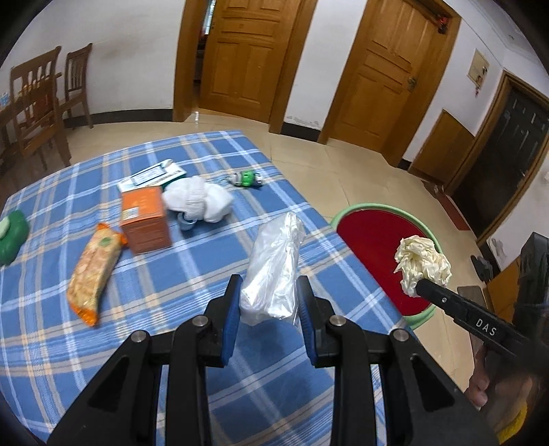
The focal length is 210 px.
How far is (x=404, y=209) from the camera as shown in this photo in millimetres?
1442

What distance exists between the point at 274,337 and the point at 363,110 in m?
2.227

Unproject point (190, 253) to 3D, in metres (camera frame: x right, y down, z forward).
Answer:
(-0.083, 0.027, 0.204)

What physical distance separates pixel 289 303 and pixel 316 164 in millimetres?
1554

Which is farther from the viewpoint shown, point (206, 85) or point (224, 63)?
point (206, 85)

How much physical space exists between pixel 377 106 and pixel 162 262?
2.291 meters

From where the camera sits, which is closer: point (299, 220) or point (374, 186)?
point (299, 220)

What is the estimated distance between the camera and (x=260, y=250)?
12.6cm

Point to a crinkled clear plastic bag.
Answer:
(275, 271)

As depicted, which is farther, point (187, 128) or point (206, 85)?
point (206, 85)

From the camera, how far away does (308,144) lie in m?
1.746

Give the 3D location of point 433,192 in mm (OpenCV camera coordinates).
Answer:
(1785, -376, 1808)

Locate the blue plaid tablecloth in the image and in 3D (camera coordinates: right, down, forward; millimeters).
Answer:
(154, 281), at (-111, 52, 174)

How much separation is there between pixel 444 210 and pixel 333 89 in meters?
1.663

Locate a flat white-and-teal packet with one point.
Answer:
(151, 177)

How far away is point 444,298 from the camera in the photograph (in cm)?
13.9

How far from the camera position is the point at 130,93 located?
1.301 m

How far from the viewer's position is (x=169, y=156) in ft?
1.009

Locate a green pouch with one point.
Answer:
(12,233)

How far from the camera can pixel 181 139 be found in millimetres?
350

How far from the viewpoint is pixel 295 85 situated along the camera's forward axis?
1.413 meters
